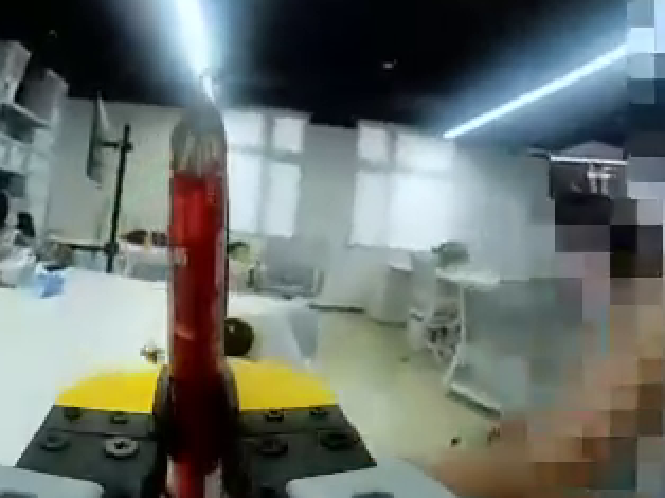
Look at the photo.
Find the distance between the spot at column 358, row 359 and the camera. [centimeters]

367.6 cm

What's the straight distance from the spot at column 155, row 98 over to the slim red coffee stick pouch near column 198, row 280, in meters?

5.256 m

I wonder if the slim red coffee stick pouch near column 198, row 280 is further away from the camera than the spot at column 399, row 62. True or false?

false

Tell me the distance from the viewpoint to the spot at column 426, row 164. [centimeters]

552.6 cm

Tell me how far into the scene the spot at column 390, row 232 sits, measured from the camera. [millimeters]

5394 mm

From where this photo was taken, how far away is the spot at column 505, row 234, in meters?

5.760 m

